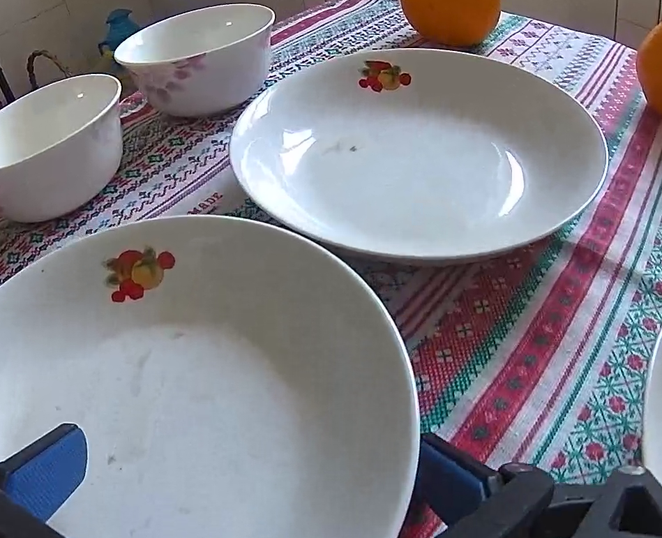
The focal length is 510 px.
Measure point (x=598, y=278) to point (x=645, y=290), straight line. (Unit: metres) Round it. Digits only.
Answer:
0.02
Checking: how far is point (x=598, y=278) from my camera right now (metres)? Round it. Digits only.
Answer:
0.20
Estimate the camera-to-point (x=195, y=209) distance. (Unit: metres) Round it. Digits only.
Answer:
0.26
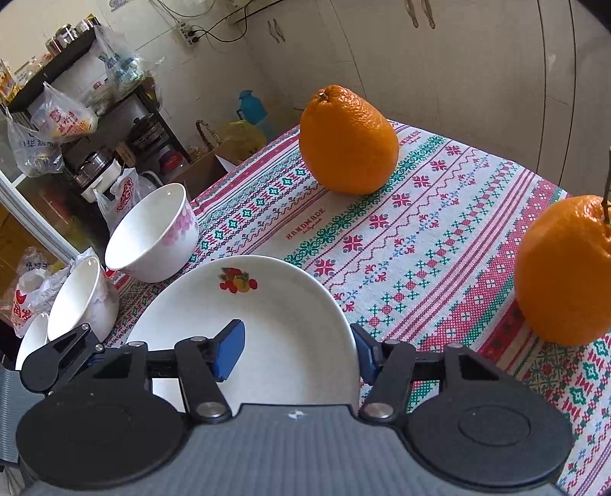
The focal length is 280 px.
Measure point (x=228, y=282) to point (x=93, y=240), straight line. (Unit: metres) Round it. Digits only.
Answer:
1.37
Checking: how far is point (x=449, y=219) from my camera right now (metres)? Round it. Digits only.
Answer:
0.19
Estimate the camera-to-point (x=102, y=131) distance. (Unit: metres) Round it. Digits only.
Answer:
1.21
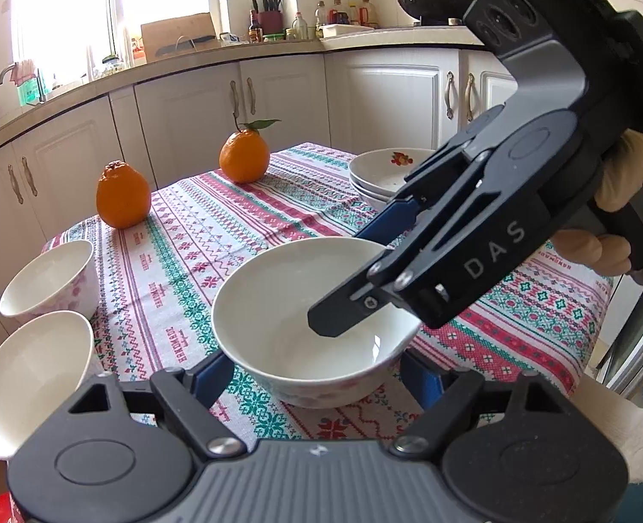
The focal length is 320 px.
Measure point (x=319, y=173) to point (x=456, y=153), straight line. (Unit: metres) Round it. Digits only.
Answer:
0.35
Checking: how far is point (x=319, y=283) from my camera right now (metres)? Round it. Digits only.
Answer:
0.19
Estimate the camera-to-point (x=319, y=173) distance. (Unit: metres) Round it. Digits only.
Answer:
0.48
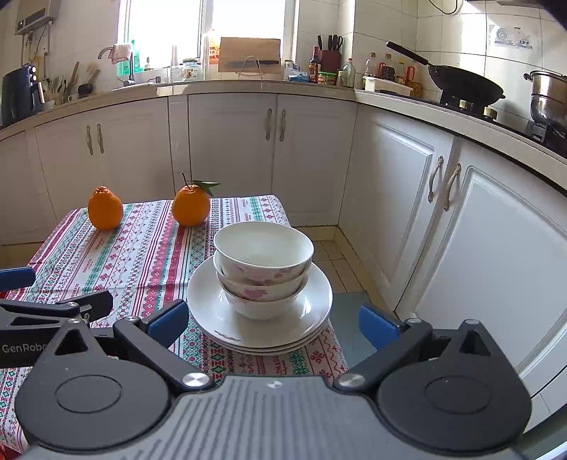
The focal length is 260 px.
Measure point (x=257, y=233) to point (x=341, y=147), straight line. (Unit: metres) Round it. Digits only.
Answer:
1.02
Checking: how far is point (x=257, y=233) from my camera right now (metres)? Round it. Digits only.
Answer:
0.33
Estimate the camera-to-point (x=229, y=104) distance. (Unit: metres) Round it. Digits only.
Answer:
0.99
